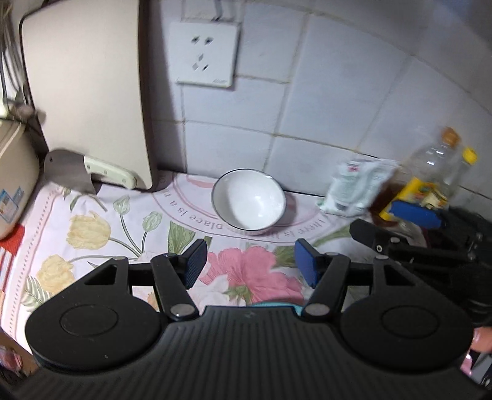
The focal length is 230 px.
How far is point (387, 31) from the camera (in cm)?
19.2
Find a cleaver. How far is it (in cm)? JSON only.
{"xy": [67, 168], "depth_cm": 33.5}
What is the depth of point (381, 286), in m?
0.067
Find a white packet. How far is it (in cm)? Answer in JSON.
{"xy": [357, 181], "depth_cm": 35.7}
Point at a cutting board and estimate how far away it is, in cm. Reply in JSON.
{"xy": [82, 49], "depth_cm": 20.5}
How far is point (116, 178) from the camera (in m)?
0.347
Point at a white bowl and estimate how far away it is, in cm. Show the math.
Position in the image: (248, 199)
Opposite edges: (223, 175), (273, 225)
Span in pixels = sqrt((273 - 223)^2 + (225 - 175)^2) = 71 px
True span ≈ 12.3 cm
Depth = focal length * true span / span in pixels = 230 * 12.3 / 71 = 39.8 cm
